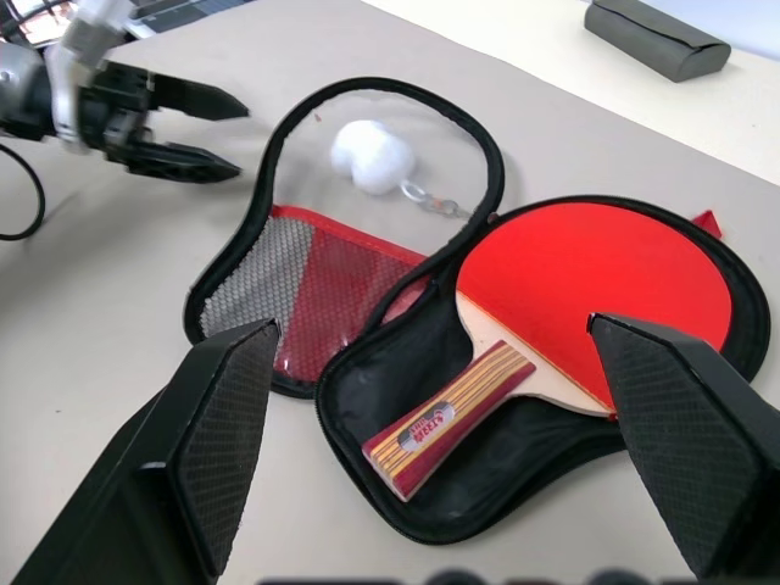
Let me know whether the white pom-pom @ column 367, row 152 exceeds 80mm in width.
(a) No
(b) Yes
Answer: a
